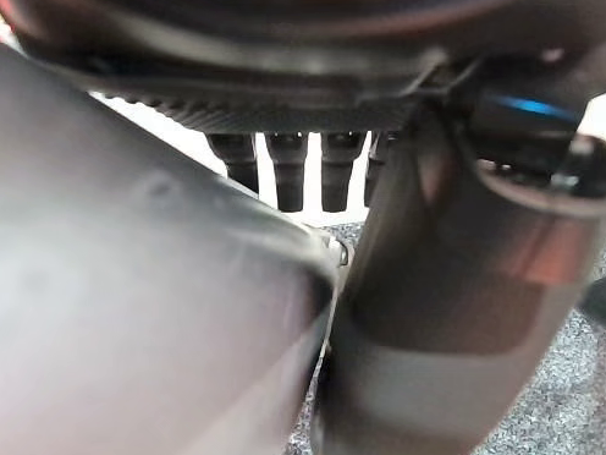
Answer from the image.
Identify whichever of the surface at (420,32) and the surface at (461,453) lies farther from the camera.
The surface at (461,453)
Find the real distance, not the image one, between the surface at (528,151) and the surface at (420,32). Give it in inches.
1.0 inches
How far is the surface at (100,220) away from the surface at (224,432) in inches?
1.6 inches
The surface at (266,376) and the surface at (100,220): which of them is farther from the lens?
The surface at (266,376)
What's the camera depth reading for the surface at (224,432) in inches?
2.5 inches
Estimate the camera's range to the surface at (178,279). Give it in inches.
2.1 inches
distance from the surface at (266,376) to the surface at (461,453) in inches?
1.9 inches
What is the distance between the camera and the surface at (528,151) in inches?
2.3 inches
